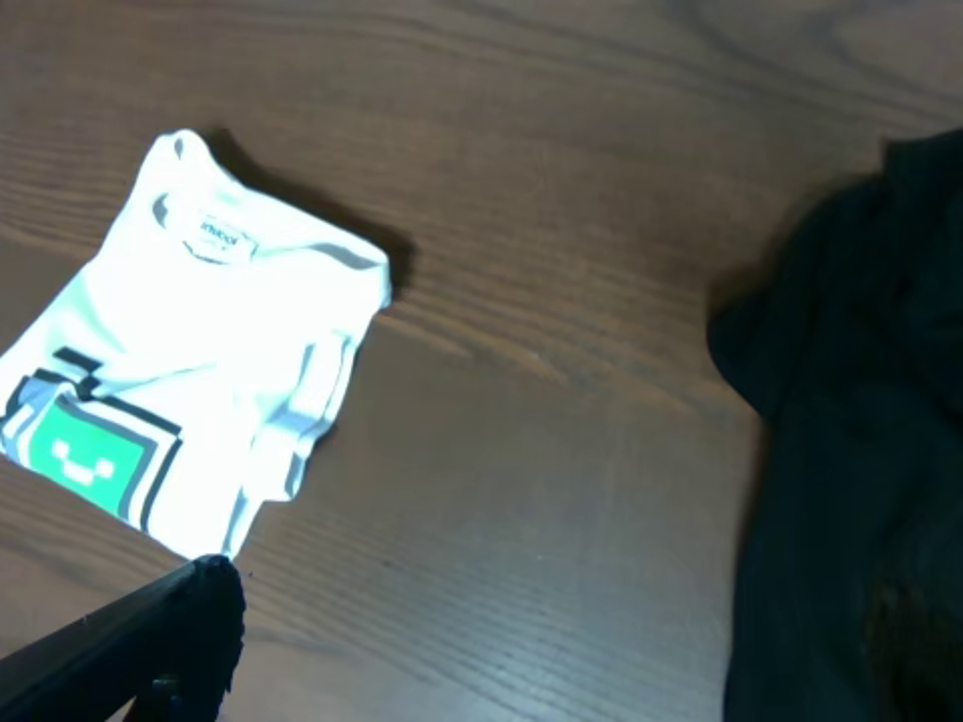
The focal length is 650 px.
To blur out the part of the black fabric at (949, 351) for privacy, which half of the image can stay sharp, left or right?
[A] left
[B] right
A
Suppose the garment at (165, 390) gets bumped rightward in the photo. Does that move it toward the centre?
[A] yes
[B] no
A
